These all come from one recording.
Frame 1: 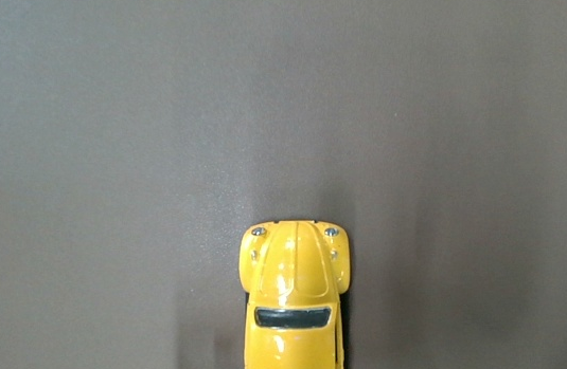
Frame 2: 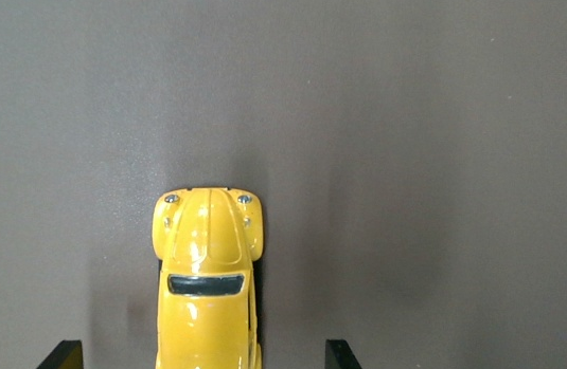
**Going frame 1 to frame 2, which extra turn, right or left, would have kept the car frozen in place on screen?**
left

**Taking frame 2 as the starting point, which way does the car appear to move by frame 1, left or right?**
right

